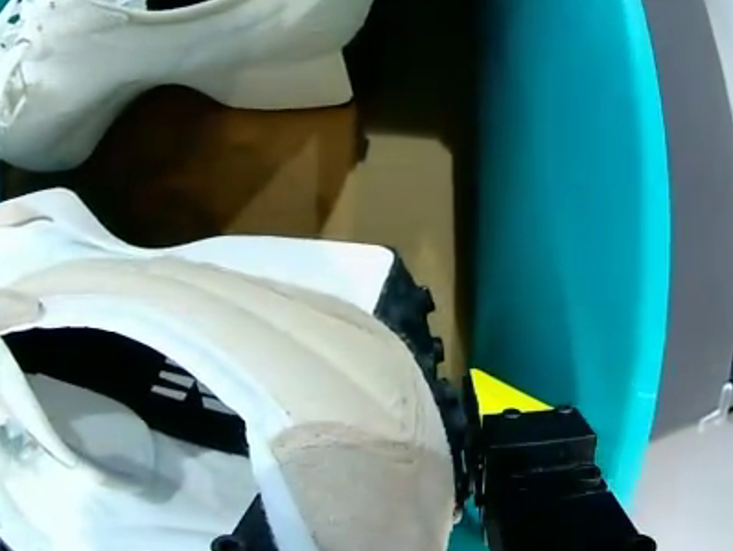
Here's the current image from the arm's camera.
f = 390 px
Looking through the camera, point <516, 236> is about 14.6 cm away.
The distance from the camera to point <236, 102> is 18.7 cm.
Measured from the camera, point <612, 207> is 8.1 cm away.
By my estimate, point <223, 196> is 19.9 cm from the camera.
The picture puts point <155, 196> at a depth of 20.0 cm.
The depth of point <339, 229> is 20.0 cm.
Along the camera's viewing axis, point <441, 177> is 19.9 cm out.
